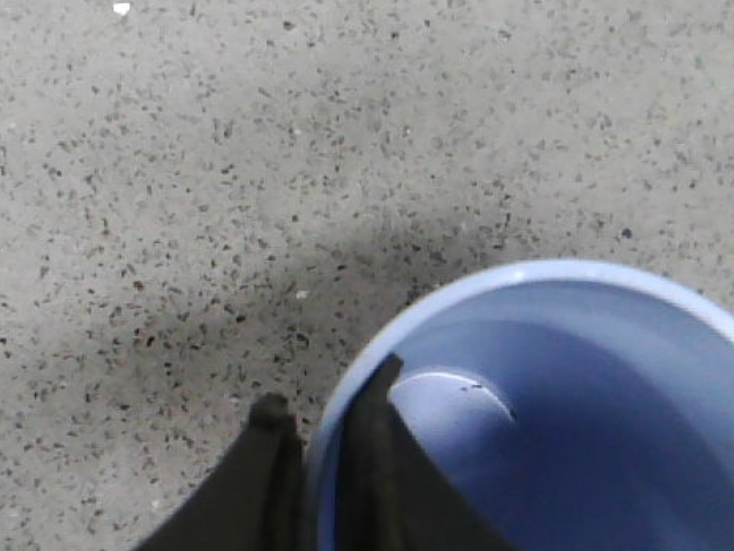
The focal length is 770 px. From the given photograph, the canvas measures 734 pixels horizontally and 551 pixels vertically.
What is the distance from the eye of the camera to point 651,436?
0.485ft

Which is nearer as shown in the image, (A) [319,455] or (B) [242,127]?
(A) [319,455]

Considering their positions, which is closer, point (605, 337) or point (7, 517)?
point (605, 337)

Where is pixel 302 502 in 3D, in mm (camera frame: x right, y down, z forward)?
(-9, 32, 109)

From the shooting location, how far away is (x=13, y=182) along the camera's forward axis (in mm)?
218

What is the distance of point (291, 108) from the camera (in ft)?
0.742

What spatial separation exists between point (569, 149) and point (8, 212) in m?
0.162

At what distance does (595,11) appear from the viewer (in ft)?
0.774

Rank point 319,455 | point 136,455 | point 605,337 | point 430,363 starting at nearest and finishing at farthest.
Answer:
point 319,455 < point 605,337 < point 430,363 < point 136,455

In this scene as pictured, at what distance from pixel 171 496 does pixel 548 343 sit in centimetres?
11.2

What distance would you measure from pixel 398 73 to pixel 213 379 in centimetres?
10.4

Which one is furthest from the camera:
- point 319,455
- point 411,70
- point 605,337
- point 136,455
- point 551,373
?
point 411,70

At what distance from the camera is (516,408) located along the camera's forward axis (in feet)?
0.621

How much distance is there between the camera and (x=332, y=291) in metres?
0.219

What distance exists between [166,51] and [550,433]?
0.495 ft

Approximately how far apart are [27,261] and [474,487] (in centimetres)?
13.6

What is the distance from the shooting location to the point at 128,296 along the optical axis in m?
0.215

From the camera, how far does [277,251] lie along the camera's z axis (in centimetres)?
22.0

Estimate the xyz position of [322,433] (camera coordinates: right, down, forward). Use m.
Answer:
(-0.006, 0.023, 0.112)

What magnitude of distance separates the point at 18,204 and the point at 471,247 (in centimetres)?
13.0

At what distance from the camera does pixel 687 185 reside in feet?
0.754

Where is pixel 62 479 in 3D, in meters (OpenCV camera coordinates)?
(-0.083, 0.055, 0.207)

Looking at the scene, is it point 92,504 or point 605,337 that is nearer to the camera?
point 605,337
